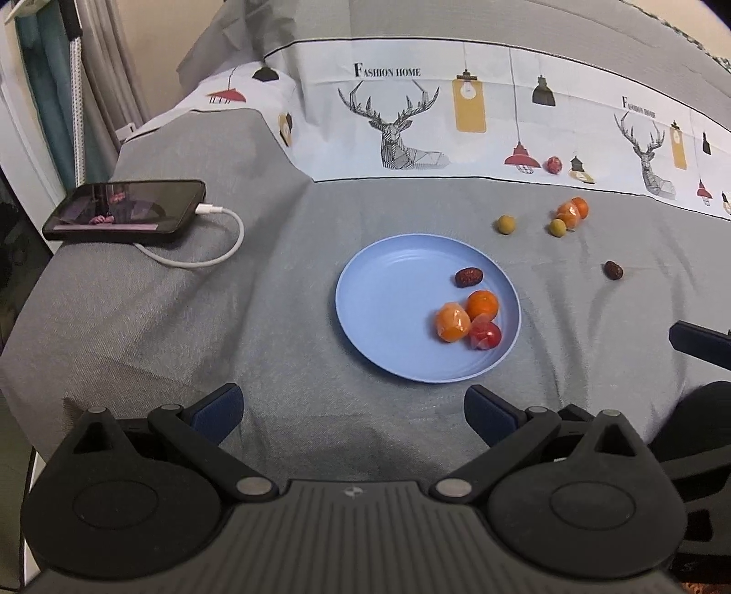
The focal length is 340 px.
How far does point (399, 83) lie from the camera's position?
54.5 centimetres

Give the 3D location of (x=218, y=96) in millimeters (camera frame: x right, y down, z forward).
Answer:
(-217, -327, 430)

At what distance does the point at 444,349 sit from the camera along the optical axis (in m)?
0.333

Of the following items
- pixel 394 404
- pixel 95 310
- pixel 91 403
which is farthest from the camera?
pixel 394 404

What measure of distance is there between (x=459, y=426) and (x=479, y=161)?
1.618 ft

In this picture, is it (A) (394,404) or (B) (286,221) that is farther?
(B) (286,221)

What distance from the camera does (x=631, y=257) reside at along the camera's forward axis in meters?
0.407

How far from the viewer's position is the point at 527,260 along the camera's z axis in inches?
16.29

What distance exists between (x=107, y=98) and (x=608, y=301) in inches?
42.49

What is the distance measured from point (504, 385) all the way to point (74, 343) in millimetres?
360

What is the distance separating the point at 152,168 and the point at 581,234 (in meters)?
0.592

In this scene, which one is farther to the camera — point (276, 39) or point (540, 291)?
point (276, 39)

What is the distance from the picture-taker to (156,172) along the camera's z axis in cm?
28.5

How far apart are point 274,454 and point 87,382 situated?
17.1cm

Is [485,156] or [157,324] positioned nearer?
[157,324]

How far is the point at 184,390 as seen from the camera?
0.202 metres

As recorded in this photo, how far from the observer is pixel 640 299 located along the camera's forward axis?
0.354 meters

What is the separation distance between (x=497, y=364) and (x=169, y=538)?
1.084ft

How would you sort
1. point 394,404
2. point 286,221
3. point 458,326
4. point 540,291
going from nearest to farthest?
1. point 394,404
2. point 458,326
3. point 540,291
4. point 286,221

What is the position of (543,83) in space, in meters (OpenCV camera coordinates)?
(0.383, -0.451, 0.507)

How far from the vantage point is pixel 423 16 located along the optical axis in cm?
46.8

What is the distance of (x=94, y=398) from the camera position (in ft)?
0.485

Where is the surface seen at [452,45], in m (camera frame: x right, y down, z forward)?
(0.186, -0.500, 0.497)
